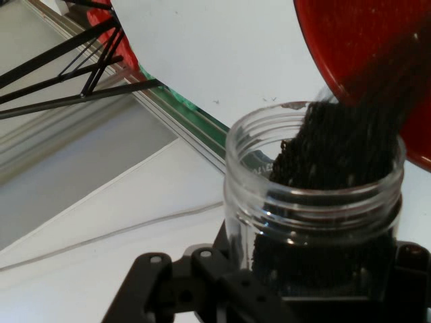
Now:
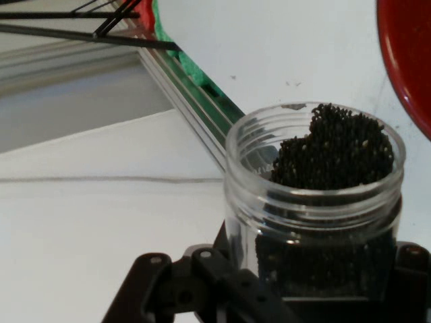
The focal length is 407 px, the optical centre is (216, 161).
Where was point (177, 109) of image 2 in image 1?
[181, 137]
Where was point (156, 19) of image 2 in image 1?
[137, 59]
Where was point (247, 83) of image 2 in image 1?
[229, 104]
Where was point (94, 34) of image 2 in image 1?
[81, 94]
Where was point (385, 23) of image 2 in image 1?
[313, 46]
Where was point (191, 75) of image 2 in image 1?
[184, 102]
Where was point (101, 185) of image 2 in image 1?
[128, 233]
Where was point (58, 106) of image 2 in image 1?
[71, 168]
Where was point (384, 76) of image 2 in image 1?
hidden
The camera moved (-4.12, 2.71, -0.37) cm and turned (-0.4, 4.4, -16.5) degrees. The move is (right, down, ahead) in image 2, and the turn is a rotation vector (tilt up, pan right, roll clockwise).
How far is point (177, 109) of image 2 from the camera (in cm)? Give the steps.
Match in image 1: (181, 137)
Lens distortion: small
Without the rotation = (181, 137) rotated by (0.4, -4.4, 16.5) degrees = (158, 120)
Shift in x = 158 - 177 = -19 px
Pixels from centre = 158 - 216 = -58 px
Depth = (focal length × move right - pixels from centre × move ahead) / shift = (407 × (-4.12) - (-58) × (-0.37)) / (-19) = (-1676.84 - 21.46) / (-19) = -1698.3 / (-19) = 89.4 cm
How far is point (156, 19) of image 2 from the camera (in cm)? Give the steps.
Match in image 1: (137, 59)
Lens distortion: small
Without the rotation = (137, 59) rotated by (0.4, -4.4, 16.5) degrees = (138, 31)
Shift in x = 138 - 156 = -18 px
Pixels from centre = 138 - 216 = -78 px
Depth = (focal length × move right - pixels from centre × move ahead) / shift = (407 × (-4.12) - (-78) × (-0.37)) / (-18) = (-1676.84 - 28.86) / (-18) = -1705.7 / (-18) = 94.8 cm
